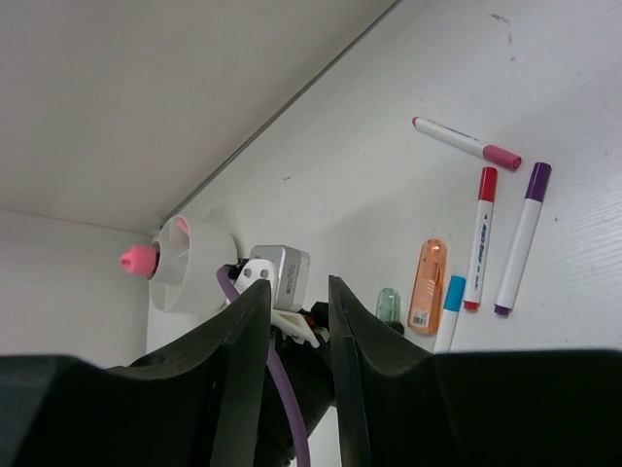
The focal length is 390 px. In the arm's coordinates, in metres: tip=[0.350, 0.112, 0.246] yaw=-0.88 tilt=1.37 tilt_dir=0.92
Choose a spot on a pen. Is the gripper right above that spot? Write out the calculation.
Pen: at (519, 252)
Going straight down, the gripper lands at: (527, 336)
Offset right in the image ≈ 0.009 m (measured parallel to the ground, though from here the point appears left of the landing spot)
Offset up in the image ≈ 0.063 m
Image right, in the arm's axes = (cos(yaw), sin(yaw)) = (cos(-0.88), sin(-0.88)) = (0.637, -0.771)
Image up, in the arm's axes = (-sin(yaw), cos(yaw)) = (0.771, 0.637)
Move = offset right × image right + offset up × image up = 0.009 × (0.637, -0.771) + 0.063 × (0.771, 0.637) = (0.054, 0.033) m
New position = tip + move = (0.350, 0.112) + (0.054, 0.033) = (0.404, 0.145) m
Length of the move = √(0.054² + 0.033²) = 0.063 m
Lined up (within 0.02 m)? 0.063 ≥ 0.02, so no
